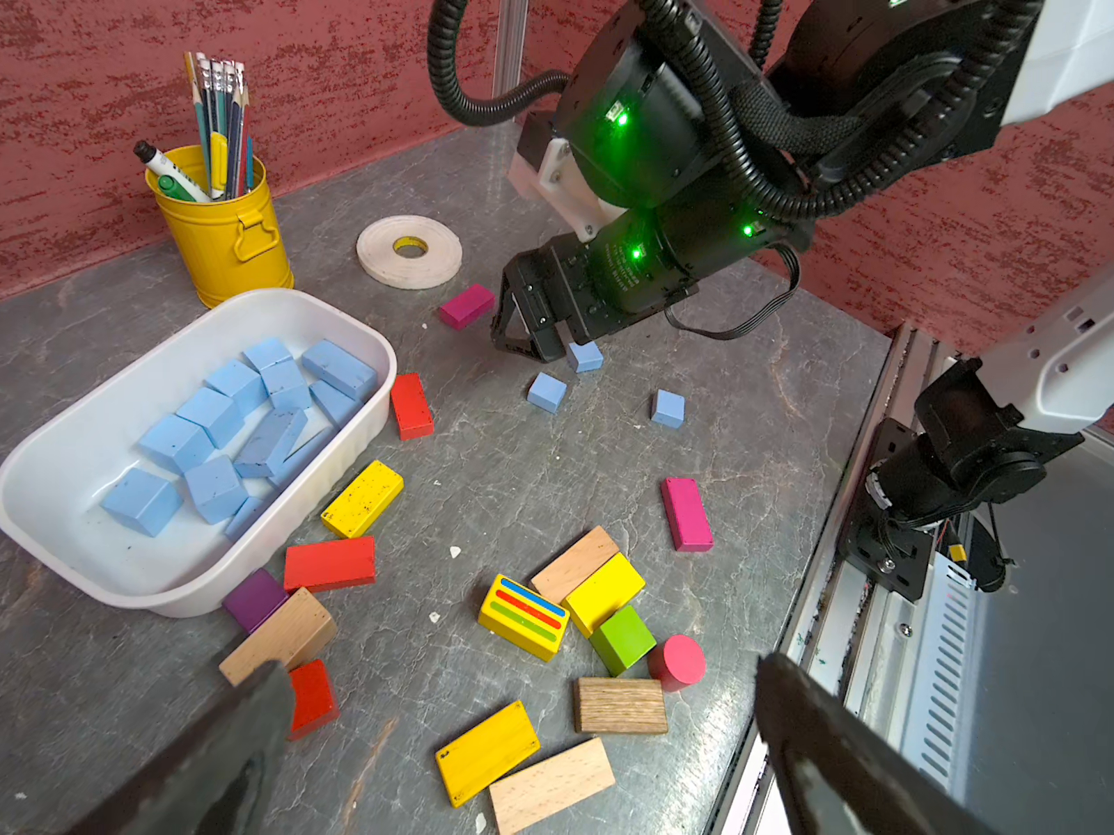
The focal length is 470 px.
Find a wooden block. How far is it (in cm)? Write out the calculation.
Location: (289, 639)
Edges: (259, 626), (296, 665)
Size in pixels = sqrt((296 - 259)^2 + (665 - 626)^2) = 54 px
True size ≈ 3.4 cm
Depth = focal length * true size / size in pixels = 470 * 3.4 / 54 = 29.6 cm
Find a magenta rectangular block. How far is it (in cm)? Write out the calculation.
Location: (693, 537)
Edges: (679, 478), (696, 552)
Size in pixels = sqrt((696 - 679)^2 + (552 - 478)^2) = 76 px
True size ≈ 6.2 cm
Depth = focal length * true size / size in pixels = 470 * 6.2 / 76 = 38.3 cm
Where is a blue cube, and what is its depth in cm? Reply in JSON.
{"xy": [145, 499], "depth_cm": 32.6}
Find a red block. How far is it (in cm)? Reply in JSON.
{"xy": [326, 566], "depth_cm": 33.5}
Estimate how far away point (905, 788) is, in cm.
6.2
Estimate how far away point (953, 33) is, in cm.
17.1
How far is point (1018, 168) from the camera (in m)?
0.512
